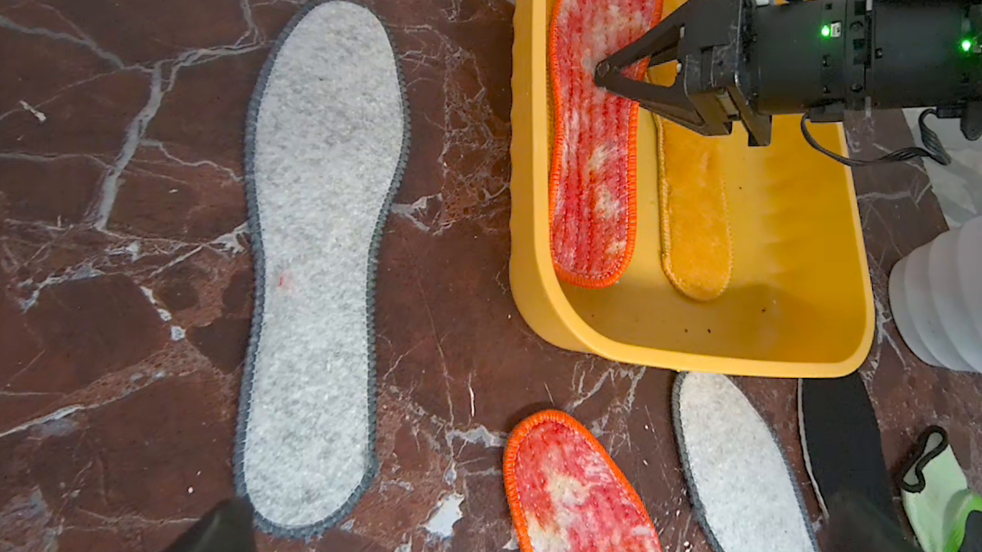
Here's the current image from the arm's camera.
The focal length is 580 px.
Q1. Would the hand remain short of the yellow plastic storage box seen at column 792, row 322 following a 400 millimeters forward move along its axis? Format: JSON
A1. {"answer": false}

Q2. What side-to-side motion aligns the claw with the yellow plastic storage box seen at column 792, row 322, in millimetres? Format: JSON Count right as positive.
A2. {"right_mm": 176}

